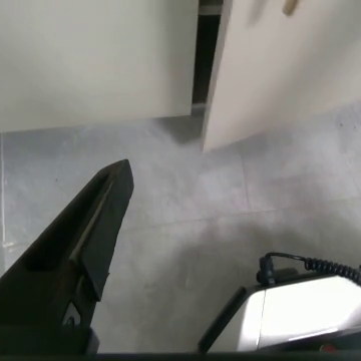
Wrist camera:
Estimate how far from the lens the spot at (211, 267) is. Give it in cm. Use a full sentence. The z-distance from the camera to the spot at (211, 267) is 75.7 cm.
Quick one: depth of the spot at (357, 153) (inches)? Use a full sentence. The estimated depth of the spot at (357, 153) from the camera is 32.3 in.
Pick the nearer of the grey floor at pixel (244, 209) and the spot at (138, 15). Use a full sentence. Out of the grey floor at pixel (244, 209) and the spot at (138, 15), closest to the camera is the spot at (138, 15).
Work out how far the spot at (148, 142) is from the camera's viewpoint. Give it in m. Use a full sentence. From the viewpoint of this photo, the spot at (148, 142) is 0.812 m away.
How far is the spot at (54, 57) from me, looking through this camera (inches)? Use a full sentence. The range from the camera to the spot at (54, 57) is 18.7 in.
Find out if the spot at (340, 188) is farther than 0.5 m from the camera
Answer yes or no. Yes
